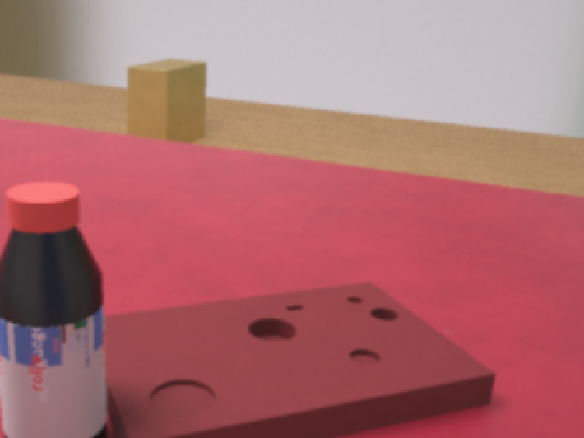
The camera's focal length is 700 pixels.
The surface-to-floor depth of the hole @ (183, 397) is 0.4 cm.
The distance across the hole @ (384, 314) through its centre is 1.8 cm.
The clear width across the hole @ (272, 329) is 3.0 cm.
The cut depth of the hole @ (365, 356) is 0.4 cm.
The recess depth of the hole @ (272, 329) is 1.2 cm.
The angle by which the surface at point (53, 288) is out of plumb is 24°.
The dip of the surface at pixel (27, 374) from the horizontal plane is 90°.
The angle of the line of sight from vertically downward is 72°.
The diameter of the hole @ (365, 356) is 1.7 cm.
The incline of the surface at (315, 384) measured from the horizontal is 0°.
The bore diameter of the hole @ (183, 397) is 3.3 cm.
